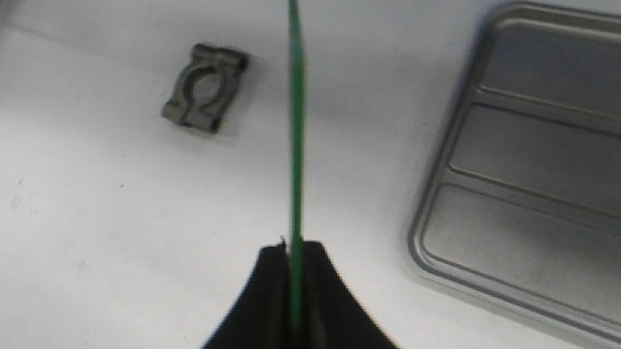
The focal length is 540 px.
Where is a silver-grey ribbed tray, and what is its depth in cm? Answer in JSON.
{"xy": [551, 206], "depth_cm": 25.0}
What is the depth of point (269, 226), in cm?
30.6
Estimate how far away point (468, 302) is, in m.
0.26
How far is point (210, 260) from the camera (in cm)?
31.5
